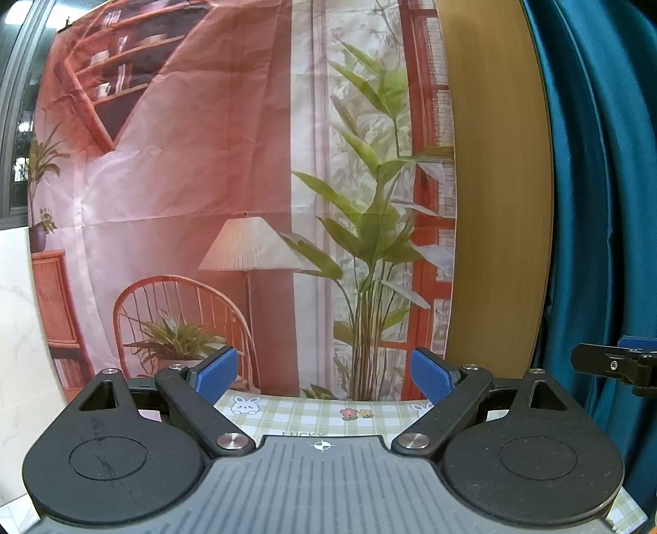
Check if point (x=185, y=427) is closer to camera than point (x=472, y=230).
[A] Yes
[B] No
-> A
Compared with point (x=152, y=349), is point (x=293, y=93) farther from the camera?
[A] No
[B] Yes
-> A
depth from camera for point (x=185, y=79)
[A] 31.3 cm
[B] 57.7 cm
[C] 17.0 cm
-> B
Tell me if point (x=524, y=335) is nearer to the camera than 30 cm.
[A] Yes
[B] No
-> B
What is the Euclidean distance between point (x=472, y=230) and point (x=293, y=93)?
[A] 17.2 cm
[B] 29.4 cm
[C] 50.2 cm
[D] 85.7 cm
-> C
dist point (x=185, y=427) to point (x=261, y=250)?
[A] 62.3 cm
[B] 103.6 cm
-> A
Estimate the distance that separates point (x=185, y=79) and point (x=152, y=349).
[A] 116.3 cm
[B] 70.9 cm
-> B
